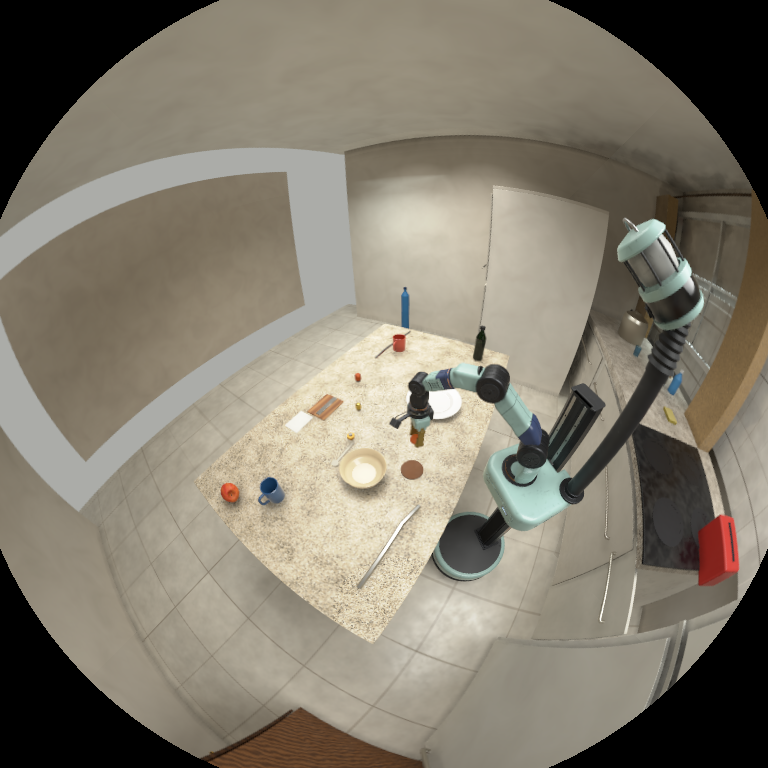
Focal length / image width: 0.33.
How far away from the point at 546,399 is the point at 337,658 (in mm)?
2863

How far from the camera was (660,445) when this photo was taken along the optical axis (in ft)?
2.210

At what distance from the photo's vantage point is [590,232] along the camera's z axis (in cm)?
131.8

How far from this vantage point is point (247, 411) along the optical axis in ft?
7.780

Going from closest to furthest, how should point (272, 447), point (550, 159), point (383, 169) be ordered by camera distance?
point (272, 447) → point (550, 159) → point (383, 169)

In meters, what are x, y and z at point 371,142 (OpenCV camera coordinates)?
(-0.157, -3.024, 2.119)

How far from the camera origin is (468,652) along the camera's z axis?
2.467 ft

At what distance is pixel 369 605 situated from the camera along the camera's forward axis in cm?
54.9

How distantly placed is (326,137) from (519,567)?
421.5 centimetres

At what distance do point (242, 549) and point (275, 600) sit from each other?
0.436 m

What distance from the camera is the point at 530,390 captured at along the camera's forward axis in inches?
96.32

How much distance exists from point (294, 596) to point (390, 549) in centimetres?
99.4

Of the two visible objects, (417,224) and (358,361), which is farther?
(417,224)

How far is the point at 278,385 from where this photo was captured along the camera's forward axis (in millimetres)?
2700

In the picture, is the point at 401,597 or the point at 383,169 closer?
the point at 401,597

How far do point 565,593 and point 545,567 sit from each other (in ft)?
1.173

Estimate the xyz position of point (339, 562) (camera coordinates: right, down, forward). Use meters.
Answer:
(-0.144, 0.578, 0.665)

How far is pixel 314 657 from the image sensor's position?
755 mm

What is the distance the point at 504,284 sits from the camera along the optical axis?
6.734 ft

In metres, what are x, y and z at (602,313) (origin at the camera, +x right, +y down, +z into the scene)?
(2.501, -0.807, 2.036)

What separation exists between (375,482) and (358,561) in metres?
0.307

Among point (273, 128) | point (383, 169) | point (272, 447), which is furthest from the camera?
point (383, 169)

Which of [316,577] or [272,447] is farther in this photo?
[272,447]
